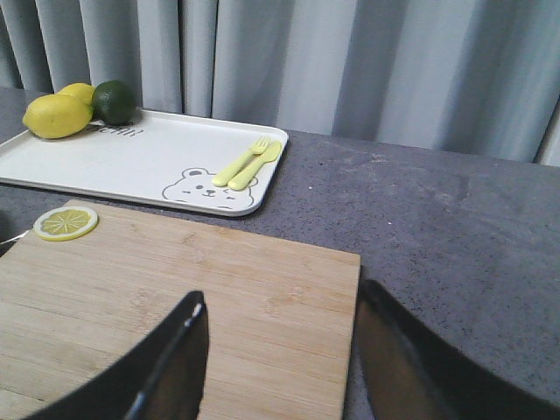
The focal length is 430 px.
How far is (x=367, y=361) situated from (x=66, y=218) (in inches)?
16.41

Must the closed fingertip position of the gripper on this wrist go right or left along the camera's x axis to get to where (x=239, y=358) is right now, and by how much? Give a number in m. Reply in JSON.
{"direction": "left", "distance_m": 0.031}

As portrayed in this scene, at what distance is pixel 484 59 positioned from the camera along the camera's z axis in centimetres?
66.2

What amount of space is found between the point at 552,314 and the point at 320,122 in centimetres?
46.8

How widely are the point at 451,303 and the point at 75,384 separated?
320mm

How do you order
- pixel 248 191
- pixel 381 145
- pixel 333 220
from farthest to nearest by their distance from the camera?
pixel 381 145
pixel 248 191
pixel 333 220

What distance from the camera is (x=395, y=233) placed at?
0.498 metres

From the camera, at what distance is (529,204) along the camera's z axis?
0.577 metres

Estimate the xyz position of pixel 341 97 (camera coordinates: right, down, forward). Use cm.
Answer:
(10.8, -17.2, 72.5)

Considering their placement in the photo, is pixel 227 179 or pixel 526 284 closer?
pixel 526 284

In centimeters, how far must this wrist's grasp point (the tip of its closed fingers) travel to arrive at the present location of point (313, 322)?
24.7

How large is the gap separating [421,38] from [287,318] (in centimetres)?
51.5

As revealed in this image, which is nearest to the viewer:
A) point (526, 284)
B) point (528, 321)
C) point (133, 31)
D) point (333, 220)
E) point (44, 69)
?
point (528, 321)

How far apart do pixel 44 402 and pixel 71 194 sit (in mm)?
287

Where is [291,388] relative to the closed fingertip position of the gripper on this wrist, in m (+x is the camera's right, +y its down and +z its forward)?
(0.007, 0.099, 0.183)

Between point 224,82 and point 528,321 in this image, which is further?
point 224,82

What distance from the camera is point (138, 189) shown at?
531 mm

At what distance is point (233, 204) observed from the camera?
51.7cm

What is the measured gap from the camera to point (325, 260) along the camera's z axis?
1.379 feet

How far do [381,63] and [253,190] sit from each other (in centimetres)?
33.1

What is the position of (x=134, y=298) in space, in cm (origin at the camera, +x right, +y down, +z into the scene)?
(-12.0, 8.3, 36.3)

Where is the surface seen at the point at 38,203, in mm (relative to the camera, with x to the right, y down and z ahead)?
(-273, 4, 497)

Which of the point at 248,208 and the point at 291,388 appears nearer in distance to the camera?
the point at 291,388

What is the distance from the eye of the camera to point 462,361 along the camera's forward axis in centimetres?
7.5

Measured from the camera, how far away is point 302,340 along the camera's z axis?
335 millimetres

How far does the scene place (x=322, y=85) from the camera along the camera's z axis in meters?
0.728

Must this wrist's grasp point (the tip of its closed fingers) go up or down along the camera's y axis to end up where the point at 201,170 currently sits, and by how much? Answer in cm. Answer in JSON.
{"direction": "up", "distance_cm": 7.3}
